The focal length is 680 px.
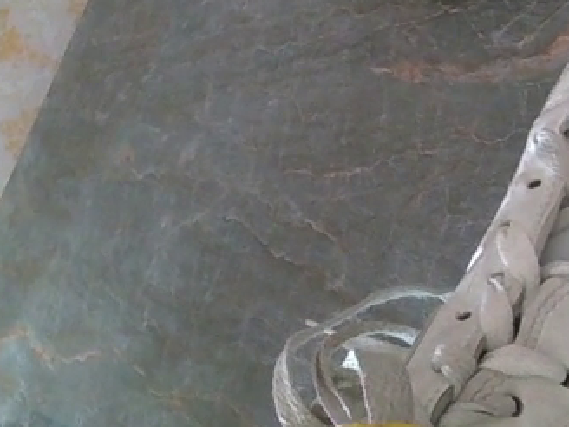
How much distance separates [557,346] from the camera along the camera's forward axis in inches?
5.53

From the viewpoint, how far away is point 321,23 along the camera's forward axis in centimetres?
35.8

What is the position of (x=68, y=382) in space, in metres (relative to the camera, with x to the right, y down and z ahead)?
(-0.137, 0.109, 0.463)

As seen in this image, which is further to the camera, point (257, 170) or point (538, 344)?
point (257, 170)

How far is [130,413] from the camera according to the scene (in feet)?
1.322

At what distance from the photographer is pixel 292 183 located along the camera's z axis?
0.345 metres

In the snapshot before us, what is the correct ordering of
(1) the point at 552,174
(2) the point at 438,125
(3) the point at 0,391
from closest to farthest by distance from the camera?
1. (1) the point at 552,174
2. (2) the point at 438,125
3. (3) the point at 0,391

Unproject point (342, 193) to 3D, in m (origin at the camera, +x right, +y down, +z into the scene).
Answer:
(0.028, -0.009, 0.317)

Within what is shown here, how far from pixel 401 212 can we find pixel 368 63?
82 millimetres

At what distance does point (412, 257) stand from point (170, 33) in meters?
0.275

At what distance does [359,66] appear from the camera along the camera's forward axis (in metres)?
0.328

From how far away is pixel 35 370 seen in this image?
1.640 ft

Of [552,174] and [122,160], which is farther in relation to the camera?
[122,160]

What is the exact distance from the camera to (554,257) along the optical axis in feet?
0.496

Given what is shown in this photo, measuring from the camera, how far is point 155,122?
461 mm

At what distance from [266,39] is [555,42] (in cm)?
18.5

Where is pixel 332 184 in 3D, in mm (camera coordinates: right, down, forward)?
(23, -14, 323)

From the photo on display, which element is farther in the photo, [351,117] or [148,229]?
[148,229]

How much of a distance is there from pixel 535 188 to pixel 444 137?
116mm

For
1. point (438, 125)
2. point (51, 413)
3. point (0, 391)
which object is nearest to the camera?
point (438, 125)

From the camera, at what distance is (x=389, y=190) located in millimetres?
296

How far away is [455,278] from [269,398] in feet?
0.370

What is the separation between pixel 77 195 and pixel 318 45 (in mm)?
244
